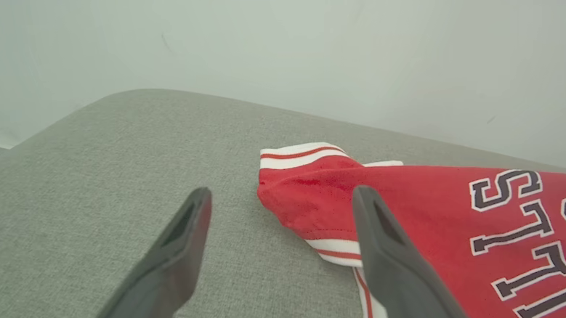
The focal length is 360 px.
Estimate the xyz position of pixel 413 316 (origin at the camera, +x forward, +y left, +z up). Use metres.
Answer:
(0.069, -0.025, -0.031)

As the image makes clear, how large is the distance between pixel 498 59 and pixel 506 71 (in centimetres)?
2.4

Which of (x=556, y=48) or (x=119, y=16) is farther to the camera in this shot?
(x=119, y=16)

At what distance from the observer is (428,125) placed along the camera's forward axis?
61.4 cm

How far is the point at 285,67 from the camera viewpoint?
0.599 meters

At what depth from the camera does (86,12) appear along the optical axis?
0.602 meters

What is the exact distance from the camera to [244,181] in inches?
11.78

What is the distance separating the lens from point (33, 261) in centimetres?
21.4

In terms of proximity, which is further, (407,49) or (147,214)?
(407,49)

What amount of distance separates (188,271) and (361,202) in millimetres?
49

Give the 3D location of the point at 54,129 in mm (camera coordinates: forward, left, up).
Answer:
(366, 240, 31)

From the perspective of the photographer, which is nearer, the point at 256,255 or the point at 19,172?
the point at 256,255

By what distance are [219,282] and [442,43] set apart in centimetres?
50.7

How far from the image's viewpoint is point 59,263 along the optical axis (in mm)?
214

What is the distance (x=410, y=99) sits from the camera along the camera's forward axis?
59.8 centimetres

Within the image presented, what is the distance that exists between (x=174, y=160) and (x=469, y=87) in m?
0.488

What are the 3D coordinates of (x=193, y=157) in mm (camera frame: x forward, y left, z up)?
(326, 82, 1)

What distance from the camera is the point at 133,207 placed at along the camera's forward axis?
0.261 metres

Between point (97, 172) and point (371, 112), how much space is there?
17.86 inches

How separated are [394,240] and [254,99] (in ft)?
1.858

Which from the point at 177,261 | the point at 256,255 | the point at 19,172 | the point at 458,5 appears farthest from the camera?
the point at 458,5

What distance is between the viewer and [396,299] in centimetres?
7.6

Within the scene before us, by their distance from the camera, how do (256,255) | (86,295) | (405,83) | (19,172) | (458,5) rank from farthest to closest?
(405,83), (458,5), (19,172), (256,255), (86,295)
